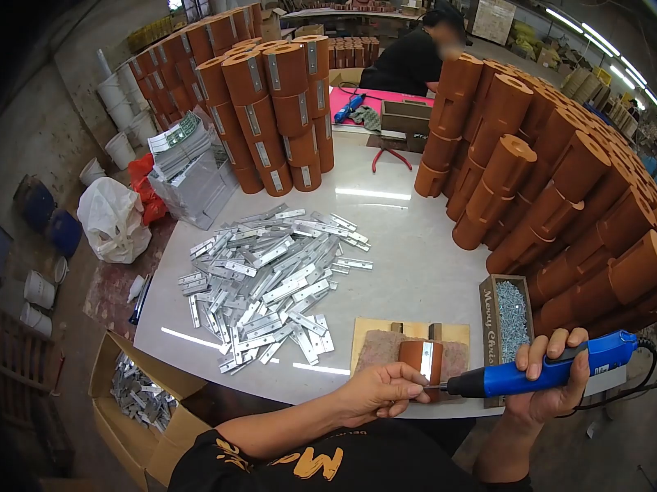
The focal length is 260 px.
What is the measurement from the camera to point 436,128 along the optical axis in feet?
1.610

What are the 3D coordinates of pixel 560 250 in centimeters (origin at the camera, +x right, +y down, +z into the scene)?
(47.3, -0.1, 35.8)

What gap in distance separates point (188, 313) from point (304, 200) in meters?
0.418

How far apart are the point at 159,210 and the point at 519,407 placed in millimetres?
912

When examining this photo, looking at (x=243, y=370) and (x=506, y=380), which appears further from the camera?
(x=243, y=370)

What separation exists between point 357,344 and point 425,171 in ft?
1.482

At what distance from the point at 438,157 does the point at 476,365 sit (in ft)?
1.560

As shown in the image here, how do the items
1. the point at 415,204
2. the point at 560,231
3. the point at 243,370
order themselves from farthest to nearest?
the point at 415,204
the point at 243,370
the point at 560,231

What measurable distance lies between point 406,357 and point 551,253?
381 mm

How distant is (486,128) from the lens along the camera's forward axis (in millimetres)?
383

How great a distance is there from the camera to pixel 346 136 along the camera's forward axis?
33.41 inches

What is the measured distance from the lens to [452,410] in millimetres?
363

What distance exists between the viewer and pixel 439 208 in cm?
63.6

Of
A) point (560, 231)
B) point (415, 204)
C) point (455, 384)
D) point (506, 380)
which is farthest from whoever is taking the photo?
point (415, 204)

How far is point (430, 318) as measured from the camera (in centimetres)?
48.8

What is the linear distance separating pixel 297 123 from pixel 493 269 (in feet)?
1.805

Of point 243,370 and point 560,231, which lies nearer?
point 560,231

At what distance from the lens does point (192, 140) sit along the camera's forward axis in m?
0.495

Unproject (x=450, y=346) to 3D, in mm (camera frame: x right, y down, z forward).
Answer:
(234, 195, 425)

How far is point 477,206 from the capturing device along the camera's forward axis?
0.465m

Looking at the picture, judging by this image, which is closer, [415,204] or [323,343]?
[323,343]

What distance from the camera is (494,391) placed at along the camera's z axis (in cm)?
19.5

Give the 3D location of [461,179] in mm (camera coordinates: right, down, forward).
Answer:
(305, -160, 519)
